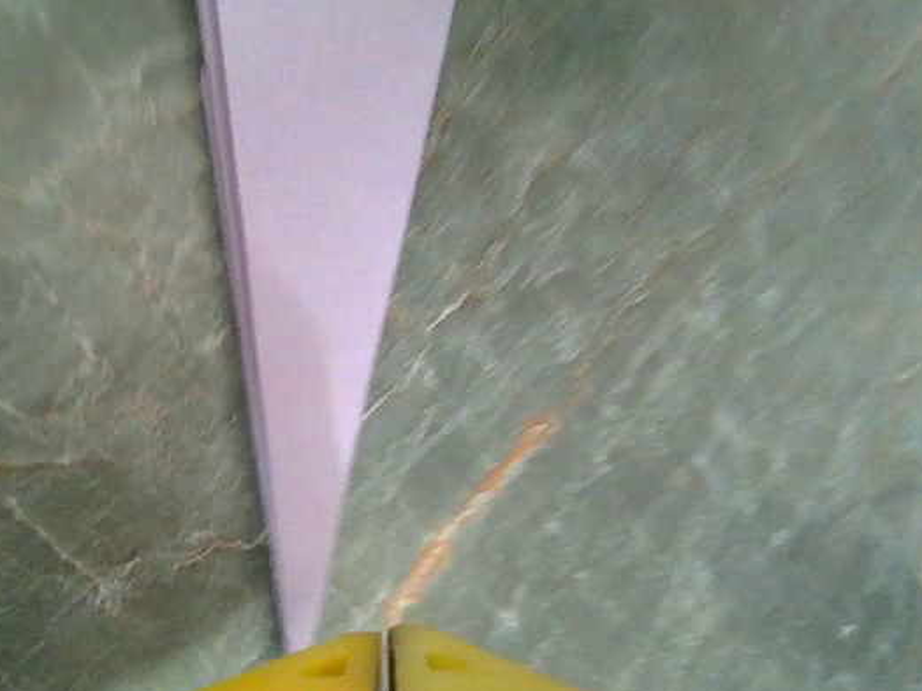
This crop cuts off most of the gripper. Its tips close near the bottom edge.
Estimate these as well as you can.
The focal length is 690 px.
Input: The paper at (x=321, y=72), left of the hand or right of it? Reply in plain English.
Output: With the gripper as reference, the paper at (x=321, y=72) sits to the left.
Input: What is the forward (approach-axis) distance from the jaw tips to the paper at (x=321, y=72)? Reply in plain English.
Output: Along the tool axis, the paper at (x=321, y=72) sits beyond the tool tip by 2.0 in.
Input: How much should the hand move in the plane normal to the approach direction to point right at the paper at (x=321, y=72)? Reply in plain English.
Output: To center the paper at (x=321, y=72) on the tool axis, the gripper moves 0.4 in to the left and 2.8 in up.
